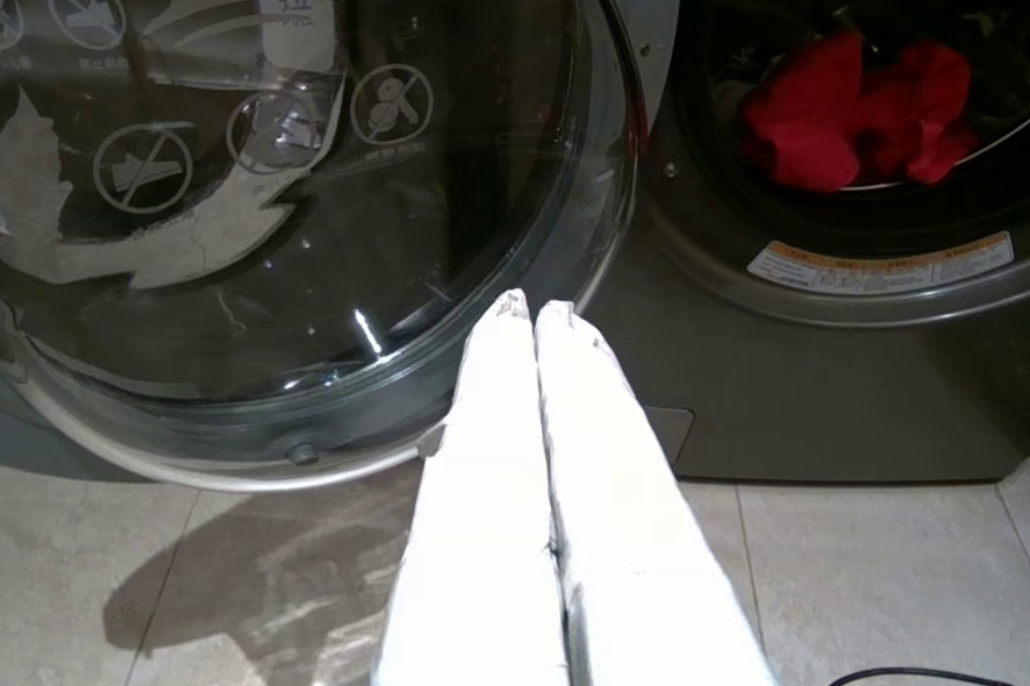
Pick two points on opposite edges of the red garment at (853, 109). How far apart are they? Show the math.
Real size ≈ 20.9 cm
Edges: (746, 118), (965, 100)
Size in pixels = √((965 − 746)² + (118 − 100)²) = 220 px
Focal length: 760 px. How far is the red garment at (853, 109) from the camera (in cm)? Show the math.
Distance = focal length × real size / size in pixels = 760 × 20.9 / 220 = 72.2 cm
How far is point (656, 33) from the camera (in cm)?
50.2
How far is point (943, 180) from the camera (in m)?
0.756
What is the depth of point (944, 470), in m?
0.937
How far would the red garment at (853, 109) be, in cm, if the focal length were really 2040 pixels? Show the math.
Distance = focal length × real size / size in pixels = 2040 × 20.9 / 220 = 193.8 cm
